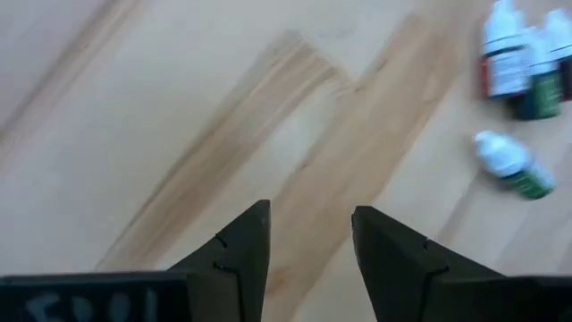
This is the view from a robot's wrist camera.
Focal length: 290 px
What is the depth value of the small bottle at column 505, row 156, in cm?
14.6 centimetres
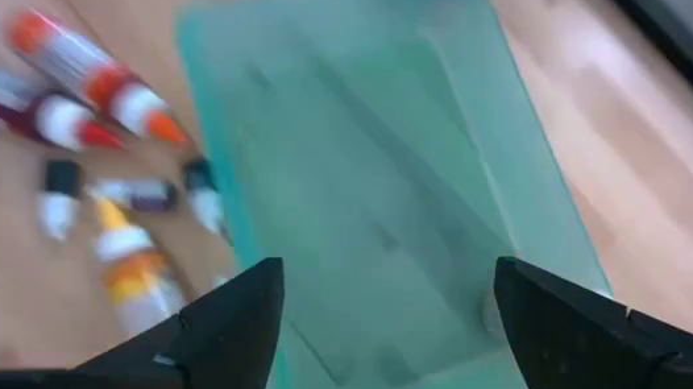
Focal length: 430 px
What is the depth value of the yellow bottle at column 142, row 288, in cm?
23.2 centimetres
